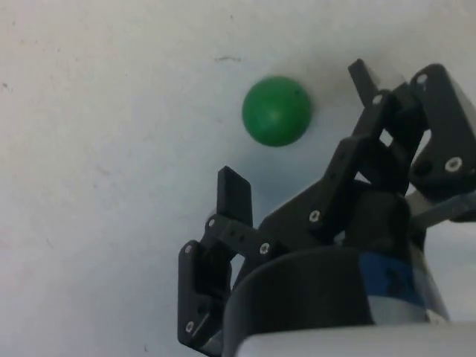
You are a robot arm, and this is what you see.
Query: To grasp the ball, what opening width is needed? Use a full sentence.
Result: The span of the ball from edge to edge is 4.2 centimetres.
